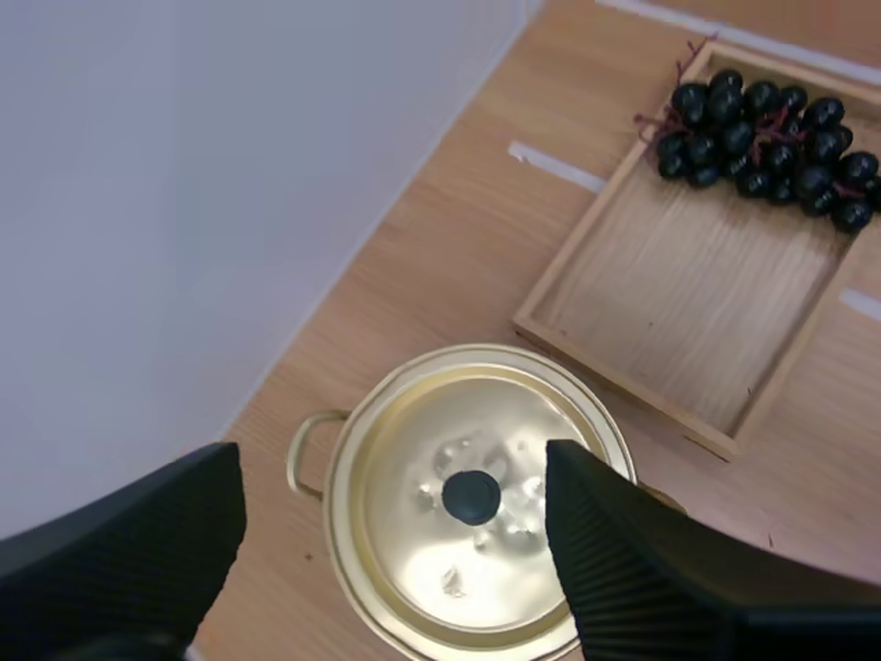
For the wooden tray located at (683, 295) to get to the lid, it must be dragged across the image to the left.
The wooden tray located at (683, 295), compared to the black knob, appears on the right side in the image.
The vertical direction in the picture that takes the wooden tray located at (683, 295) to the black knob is down.
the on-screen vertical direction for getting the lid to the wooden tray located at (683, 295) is up
